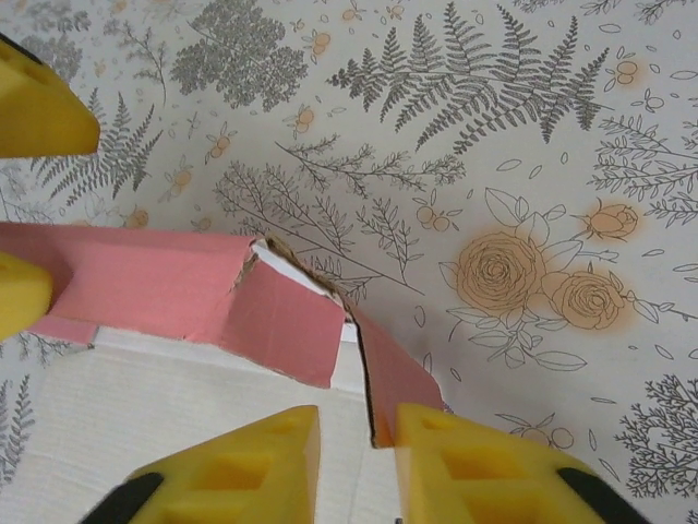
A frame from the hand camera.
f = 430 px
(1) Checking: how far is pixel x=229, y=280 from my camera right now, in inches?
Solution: about 3.8 in
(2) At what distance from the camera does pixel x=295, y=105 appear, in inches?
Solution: about 11.0 in
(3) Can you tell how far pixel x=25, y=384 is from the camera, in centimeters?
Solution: about 28.5 cm
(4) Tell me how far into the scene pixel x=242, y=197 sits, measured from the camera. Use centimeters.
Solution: about 27.1 cm
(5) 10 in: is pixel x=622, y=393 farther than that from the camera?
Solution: no
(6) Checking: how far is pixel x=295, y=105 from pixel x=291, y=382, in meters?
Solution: about 0.175 m
